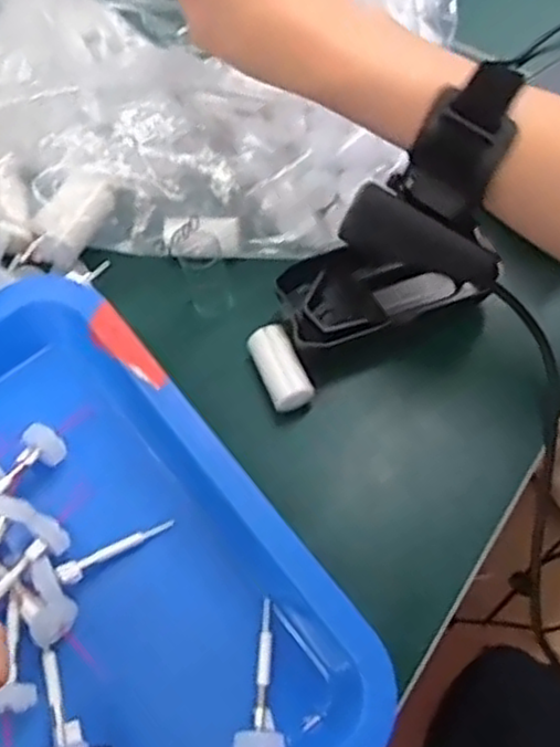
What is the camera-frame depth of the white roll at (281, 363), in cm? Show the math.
Edge pixels: (261, 326), (299, 409)
Actual size across the line of sight ~ 4.6 cm
Size in pixels = sqrt((299 - 261)**2 + (409 - 326)**2) = 91 px
Focal length ~ 780 px
Depth = focal length * actual size / size in pixels = 780 * 4.6 / 91 = 39.4 cm
